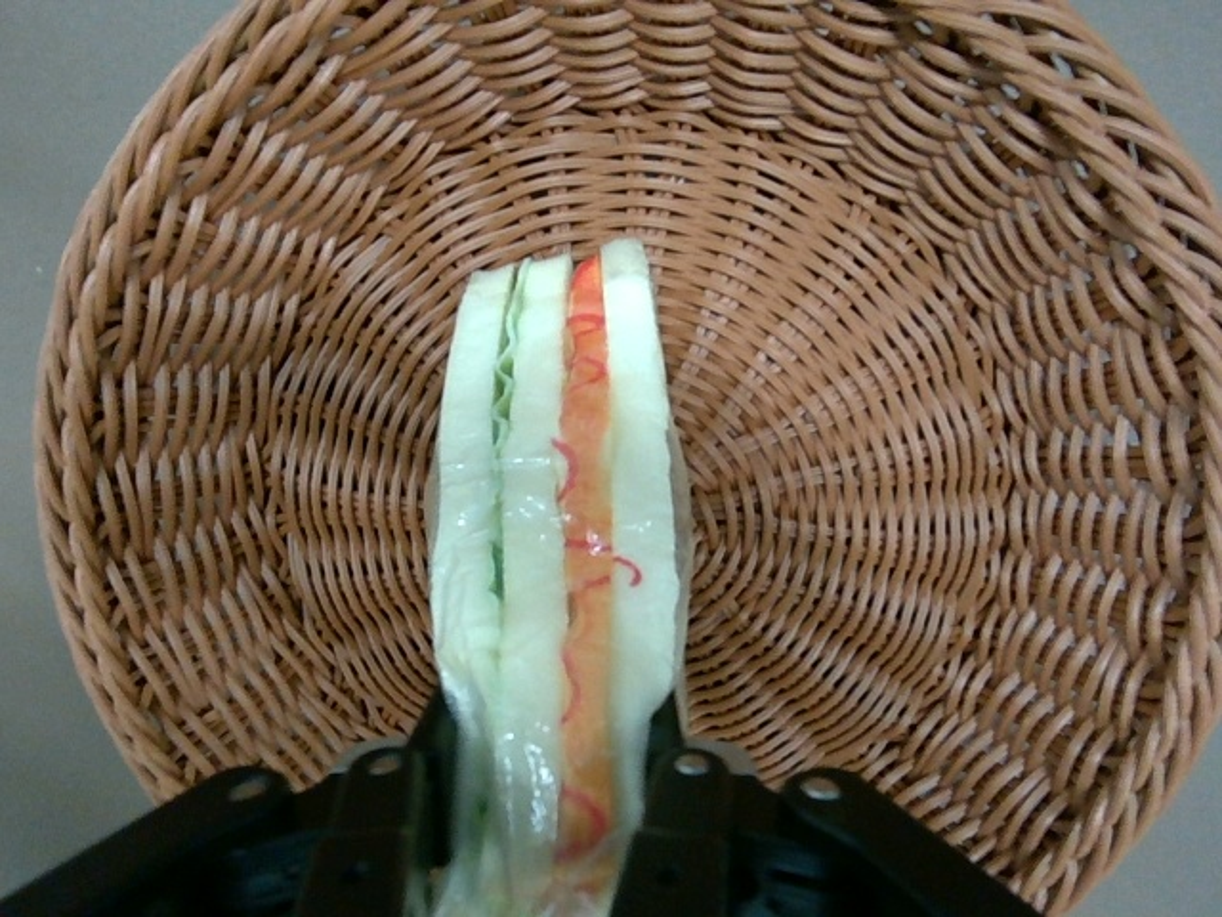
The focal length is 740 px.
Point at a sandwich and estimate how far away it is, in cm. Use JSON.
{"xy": [562, 574], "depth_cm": 13.6}
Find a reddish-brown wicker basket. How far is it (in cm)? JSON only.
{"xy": [917, 478], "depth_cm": 20.4}
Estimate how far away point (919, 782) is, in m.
0.215
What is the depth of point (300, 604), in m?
0.235
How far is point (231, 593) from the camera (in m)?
0.220
